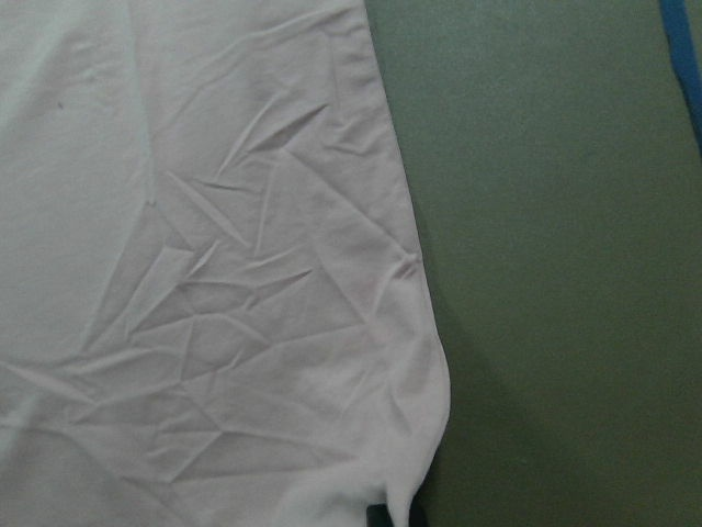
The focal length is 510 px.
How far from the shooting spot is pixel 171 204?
0.235m

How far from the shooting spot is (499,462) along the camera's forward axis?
0.660 feet

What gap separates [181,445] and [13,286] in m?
0.111

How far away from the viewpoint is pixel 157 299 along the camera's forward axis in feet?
0.753

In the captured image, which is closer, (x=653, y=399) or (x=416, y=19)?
(x=653, y=399)

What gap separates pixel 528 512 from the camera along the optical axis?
7.77 inches

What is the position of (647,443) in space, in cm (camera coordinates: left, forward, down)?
(-11.4, 19.5, 7.0)

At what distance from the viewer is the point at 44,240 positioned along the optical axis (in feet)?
0.787

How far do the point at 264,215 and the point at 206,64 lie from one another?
0.264 feet

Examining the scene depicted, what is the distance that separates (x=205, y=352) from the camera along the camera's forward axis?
223 mm

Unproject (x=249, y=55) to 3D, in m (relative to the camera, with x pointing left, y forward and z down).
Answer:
(0.048, 0.239, -0.097)

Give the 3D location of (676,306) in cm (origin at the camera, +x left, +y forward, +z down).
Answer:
(-12.8, 19.9, 1.8)

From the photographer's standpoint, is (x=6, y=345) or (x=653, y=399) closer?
(x=653, y=399)

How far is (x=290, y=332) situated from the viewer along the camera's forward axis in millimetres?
219

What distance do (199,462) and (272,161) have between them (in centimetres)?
13.5

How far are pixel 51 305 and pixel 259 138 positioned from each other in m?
0.124

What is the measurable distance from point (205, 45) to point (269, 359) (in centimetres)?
15.2

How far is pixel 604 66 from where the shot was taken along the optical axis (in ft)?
0.706

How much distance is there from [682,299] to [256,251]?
17.6 cm

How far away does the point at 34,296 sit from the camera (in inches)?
9.31

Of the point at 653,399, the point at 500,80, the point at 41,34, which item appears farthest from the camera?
the point at 41,34

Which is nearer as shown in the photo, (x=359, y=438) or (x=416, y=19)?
(x=359, y=438)

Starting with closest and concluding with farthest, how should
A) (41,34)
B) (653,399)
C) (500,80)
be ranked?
(653,399), (500,80), (41,34)
